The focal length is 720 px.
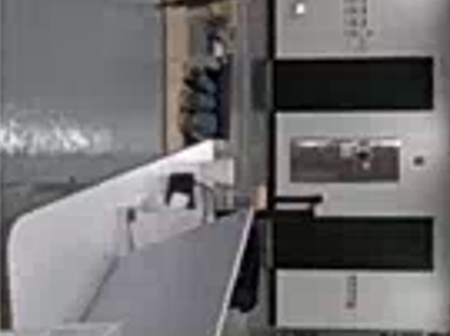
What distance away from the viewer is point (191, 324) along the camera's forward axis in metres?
0.815

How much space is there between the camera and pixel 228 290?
2.762 feet

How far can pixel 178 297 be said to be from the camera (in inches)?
34.61

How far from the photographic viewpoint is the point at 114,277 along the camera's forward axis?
1.017m

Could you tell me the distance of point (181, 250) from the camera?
0.992 m

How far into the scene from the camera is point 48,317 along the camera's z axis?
844 mm

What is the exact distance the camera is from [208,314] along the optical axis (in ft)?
2.683
